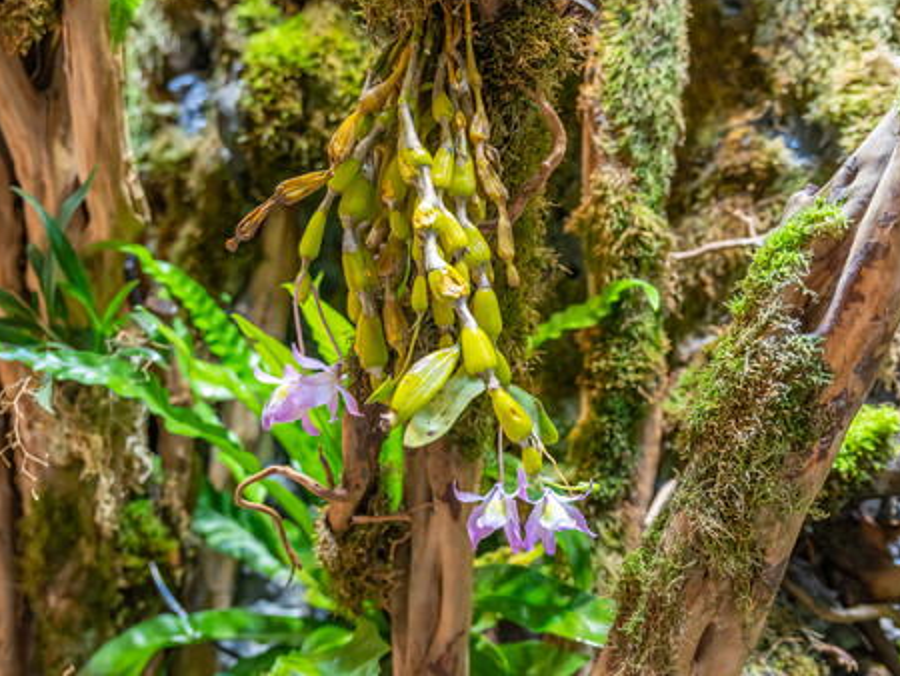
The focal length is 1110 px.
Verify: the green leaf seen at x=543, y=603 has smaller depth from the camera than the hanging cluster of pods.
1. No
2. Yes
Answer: 1.
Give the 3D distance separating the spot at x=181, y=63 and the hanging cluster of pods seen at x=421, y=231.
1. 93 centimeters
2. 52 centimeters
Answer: 1.
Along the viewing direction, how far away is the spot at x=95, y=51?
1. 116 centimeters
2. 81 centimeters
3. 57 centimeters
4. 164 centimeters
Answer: 1.
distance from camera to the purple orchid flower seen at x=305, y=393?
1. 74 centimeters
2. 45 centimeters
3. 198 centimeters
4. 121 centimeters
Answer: 1.
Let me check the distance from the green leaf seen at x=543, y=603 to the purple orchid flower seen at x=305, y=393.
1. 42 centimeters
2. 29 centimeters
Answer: 1.
